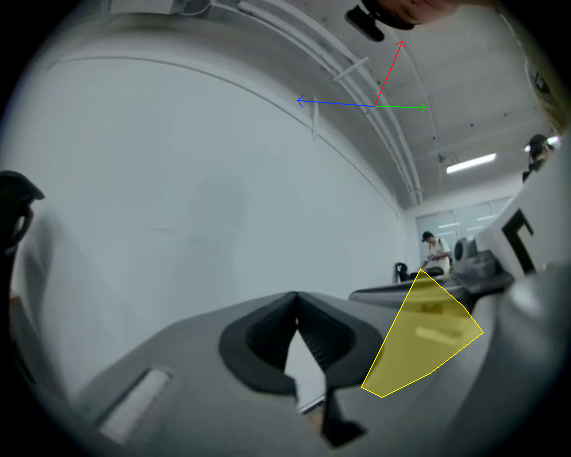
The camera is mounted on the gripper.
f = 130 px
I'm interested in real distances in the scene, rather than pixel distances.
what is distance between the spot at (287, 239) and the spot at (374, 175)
roughly 2.05 meters
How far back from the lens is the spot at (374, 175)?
roughly 1.89 meters
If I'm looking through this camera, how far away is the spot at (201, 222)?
roughly 0.45 meters
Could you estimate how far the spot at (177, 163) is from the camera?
roughly 0.41 meters
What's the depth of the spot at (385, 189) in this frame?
roughly 2.11 meters
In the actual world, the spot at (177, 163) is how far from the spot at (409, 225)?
roughly 4.47 meters
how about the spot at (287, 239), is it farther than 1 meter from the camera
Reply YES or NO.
NO
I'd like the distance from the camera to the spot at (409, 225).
roughly 2.93 meters
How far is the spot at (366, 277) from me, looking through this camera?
roughly 1.13 meters
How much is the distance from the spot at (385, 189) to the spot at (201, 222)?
roughly 2.74 meters
